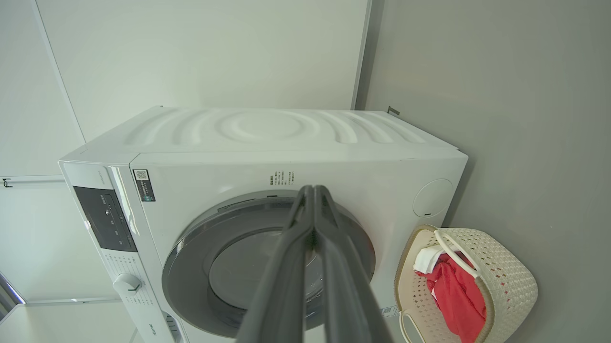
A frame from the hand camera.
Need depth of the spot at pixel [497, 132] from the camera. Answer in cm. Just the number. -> 35.8
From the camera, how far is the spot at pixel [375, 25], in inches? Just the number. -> 25.5
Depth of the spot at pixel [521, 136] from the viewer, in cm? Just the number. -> 32.4
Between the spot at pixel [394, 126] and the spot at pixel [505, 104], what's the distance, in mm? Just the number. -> 179
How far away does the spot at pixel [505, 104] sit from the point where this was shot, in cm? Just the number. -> 34.3
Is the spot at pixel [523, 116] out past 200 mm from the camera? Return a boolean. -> True
